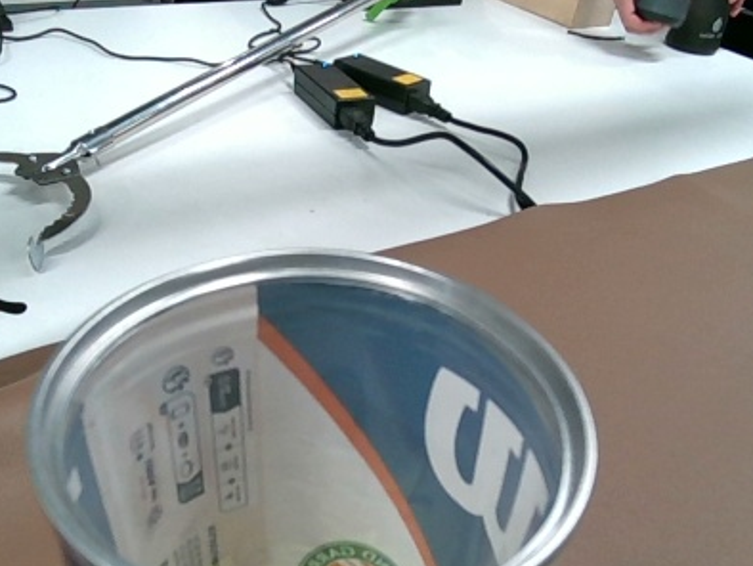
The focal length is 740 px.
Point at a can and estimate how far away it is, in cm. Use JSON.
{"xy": [312, 463], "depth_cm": 15.6}
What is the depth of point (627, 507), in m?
0.376
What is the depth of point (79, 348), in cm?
11.9
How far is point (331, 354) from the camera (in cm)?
14.5
